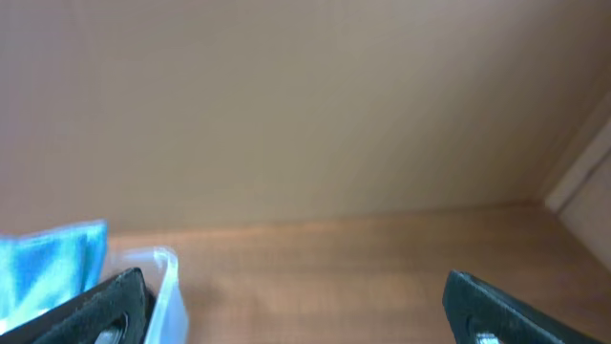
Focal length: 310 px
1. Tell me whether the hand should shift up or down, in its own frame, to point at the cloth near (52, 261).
Down
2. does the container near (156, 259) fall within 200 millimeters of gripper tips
No
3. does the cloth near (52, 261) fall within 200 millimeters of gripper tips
No
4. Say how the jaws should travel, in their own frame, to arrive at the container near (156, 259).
193 millimeters left / 200 millimeters down / 244 millimeters forward
